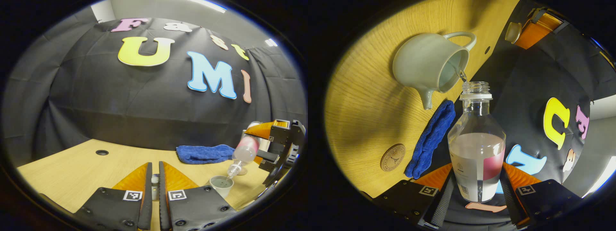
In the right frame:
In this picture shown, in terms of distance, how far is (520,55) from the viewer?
463mm

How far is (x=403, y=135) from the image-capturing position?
197 mm

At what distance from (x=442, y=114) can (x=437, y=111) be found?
2.0 centimetres

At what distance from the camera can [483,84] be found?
0.085 metres

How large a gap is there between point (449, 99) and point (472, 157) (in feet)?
1.086

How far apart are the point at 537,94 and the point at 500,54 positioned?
14.08 inches

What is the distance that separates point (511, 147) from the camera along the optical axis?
403 mm

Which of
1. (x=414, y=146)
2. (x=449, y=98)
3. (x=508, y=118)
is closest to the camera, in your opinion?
(x=414, y=146)

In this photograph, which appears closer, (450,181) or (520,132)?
(450,181)

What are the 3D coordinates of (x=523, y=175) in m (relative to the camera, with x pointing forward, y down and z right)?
(0.075, 0.072, 0.062)

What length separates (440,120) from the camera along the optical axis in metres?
0.311

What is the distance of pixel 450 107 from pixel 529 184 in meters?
0.302

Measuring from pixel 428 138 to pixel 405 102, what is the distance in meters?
0.170

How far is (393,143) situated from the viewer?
16.7 centimetres

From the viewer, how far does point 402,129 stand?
185 mm

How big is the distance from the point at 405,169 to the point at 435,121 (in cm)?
21.6

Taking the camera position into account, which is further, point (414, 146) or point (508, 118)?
point (508, 118)

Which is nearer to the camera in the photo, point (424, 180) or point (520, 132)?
point (424, 180)

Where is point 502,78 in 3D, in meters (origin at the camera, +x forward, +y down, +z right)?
(0.470, -0.222, 0.206)

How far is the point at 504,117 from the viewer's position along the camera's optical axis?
1.403ft

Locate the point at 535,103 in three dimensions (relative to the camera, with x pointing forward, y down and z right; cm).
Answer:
(43.7, -7.7, 38.9)

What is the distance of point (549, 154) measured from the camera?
1.302 feet

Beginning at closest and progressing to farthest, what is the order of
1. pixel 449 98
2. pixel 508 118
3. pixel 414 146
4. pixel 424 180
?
pixel 424 180, pixel 414 146, pixel 449 98, pixel 508 118
